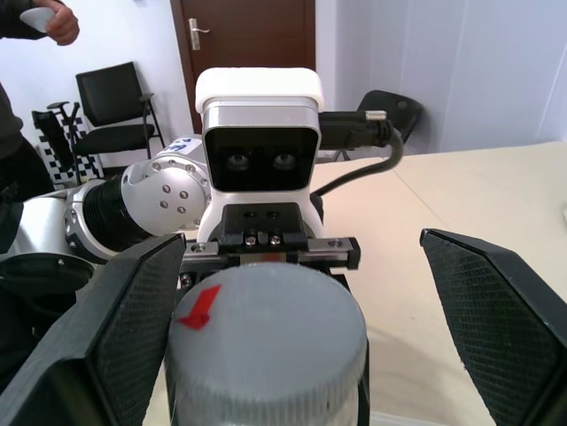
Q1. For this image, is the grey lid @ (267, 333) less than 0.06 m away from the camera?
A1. no

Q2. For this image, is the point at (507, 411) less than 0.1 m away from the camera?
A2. yes

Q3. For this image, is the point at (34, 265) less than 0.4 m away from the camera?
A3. yes

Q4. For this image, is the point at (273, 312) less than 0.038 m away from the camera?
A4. no

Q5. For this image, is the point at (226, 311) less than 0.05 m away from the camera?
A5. no

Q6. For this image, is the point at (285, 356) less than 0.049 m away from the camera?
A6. no

